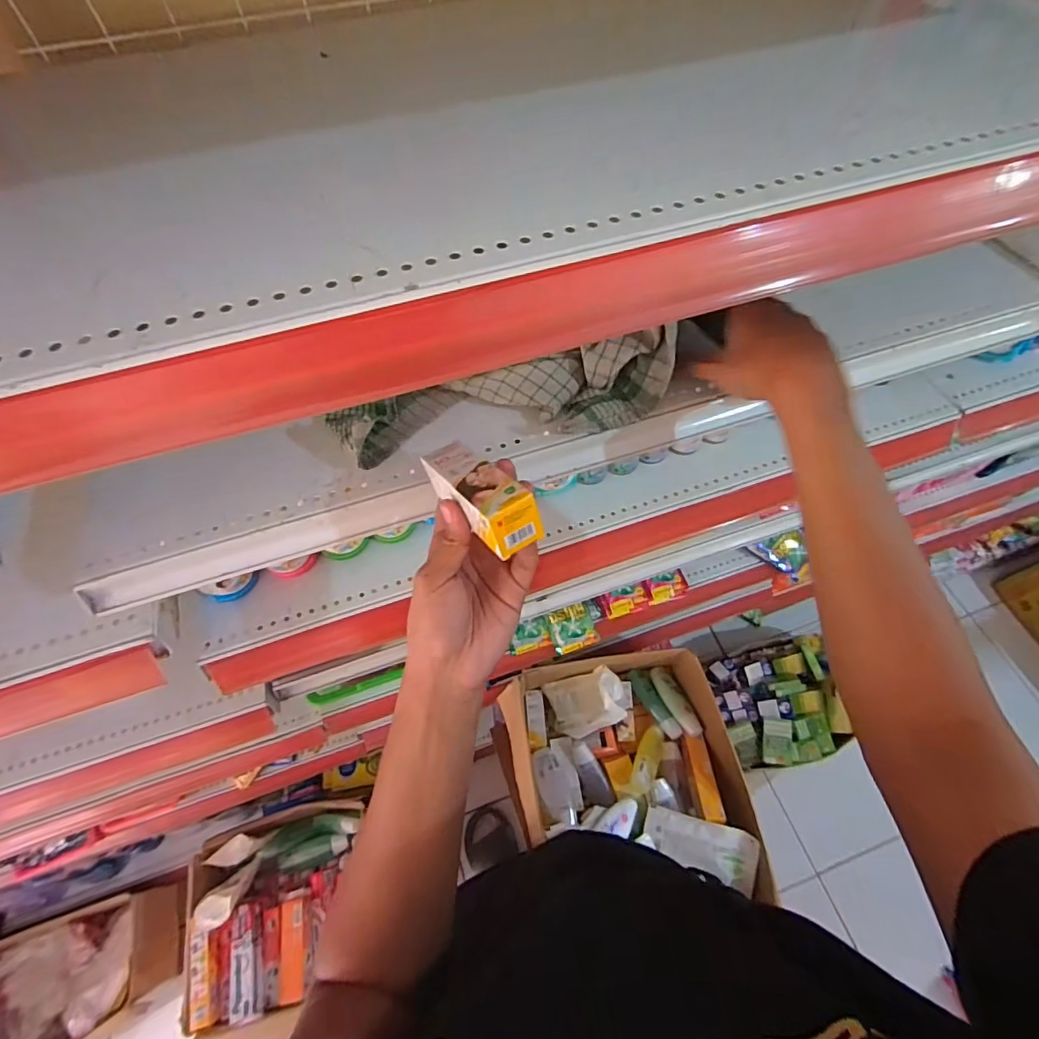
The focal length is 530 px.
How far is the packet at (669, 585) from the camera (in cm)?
88.7
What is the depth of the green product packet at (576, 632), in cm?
86.6
